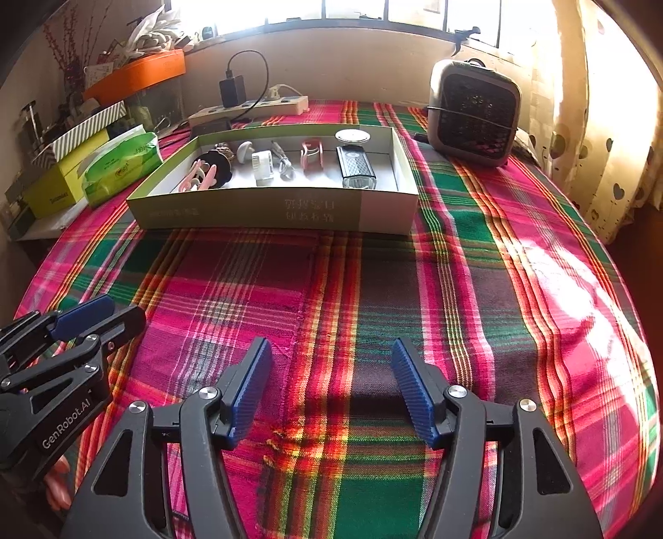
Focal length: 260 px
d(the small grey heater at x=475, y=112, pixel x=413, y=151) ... 9.7 cm
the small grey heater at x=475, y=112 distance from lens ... 21.6 cm
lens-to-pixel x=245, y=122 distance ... 38.3 cm
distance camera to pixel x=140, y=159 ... 24.8 cm
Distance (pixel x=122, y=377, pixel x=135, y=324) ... 3.5 cm
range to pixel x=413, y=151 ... 27.8 cm
